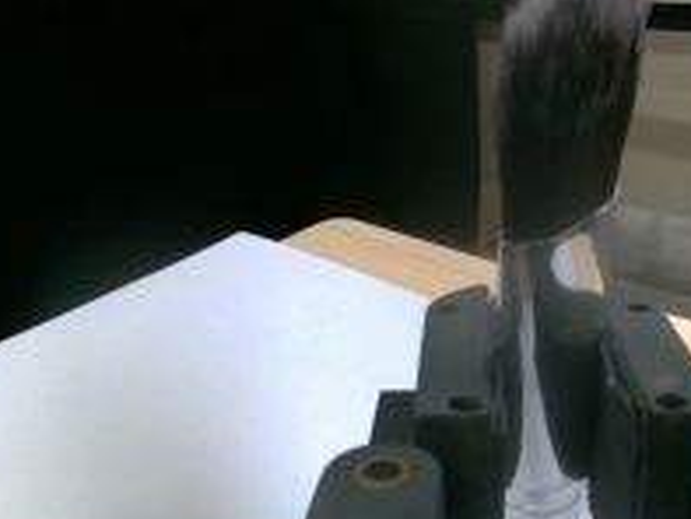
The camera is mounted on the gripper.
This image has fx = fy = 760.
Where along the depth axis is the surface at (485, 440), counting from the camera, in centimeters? 7.0
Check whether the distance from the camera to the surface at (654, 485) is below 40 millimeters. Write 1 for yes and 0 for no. 0
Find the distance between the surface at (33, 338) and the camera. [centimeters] 56.7
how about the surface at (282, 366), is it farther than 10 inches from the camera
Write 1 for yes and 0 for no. 1
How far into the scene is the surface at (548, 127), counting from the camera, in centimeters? 7.3
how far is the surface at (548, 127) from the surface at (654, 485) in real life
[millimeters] 37
